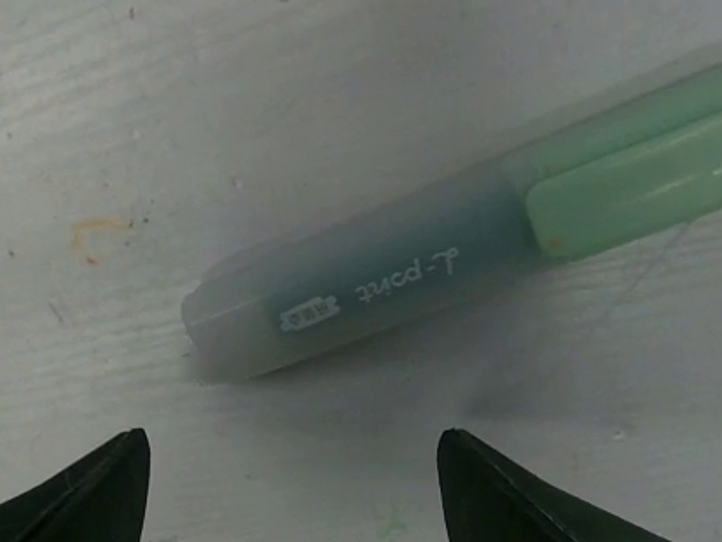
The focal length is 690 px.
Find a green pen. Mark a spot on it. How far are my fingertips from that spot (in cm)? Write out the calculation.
Where the fingertips would meet: pixel (292, 411), depth: about 14.9 cm
Green pen: pixel (371, 292), depth: about 13.8 cm
Ahead = object depth - fingertip depth = 13.8 - 14.9 = -1.1 cm
Right of the fingertips: about 1.6 cm
Down from the fingertips: about -2.5 cm
Total distance = sqrt(ahead^2 + right^2 + down^2) = sqrt((-1.1)^2 + 1.6^2 + (-2.5)^2) = 3.2 cm
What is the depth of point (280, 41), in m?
0.133
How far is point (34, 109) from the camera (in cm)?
14.6
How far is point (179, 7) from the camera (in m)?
0.133
